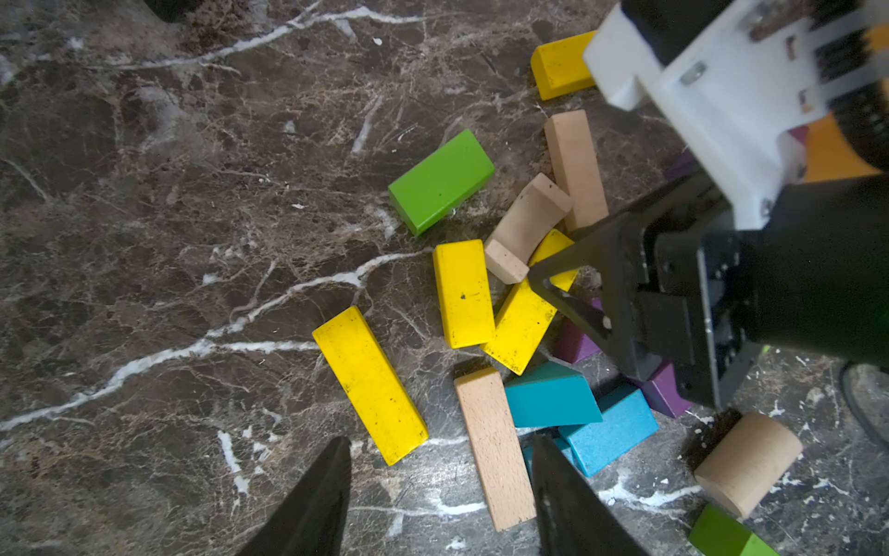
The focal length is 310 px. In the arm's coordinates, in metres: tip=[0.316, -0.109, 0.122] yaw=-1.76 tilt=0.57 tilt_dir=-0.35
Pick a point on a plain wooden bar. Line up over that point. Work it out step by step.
Plain wooden bar: pixel (494, 448)
Spot straight below the gripper: (423, 374)
Error right in the image ≈ 0.044 m
Error up in the image ≈ -0.042 m
Image right, in the arm's axes = (cos(yaw), sin(yaw)) = (cos(-1.76), sin(-1.76)) = (-0.188, -0.982)
Image up, in the arm's axes = (-sin(yaw), cos(yaw)) = (0.982, -0.188)
Move = error right × image right + error up × image up = 0.044 × (-0.188, -0.982) + (-0.042) × (0.982, -0.188) = (-0.050, -0.035) m
New position = tip + move = (0.316, -0.109) + (-0.050, -0.035) = (0.266, -0.144) m
Distance to move = √((-0.050)² + (-0.035)²) = 0.061 m
Lined up before moving (within 0.02 m)? 0.061 ≥ 0.02, so no
